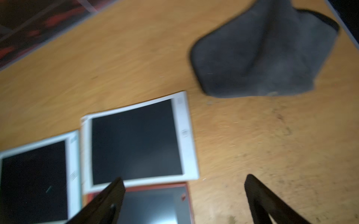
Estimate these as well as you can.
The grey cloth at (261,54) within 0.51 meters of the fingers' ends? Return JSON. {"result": true}
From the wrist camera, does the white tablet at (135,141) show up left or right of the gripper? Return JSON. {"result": "left"}
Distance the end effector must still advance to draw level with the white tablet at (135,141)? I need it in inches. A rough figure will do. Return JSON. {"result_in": 6}
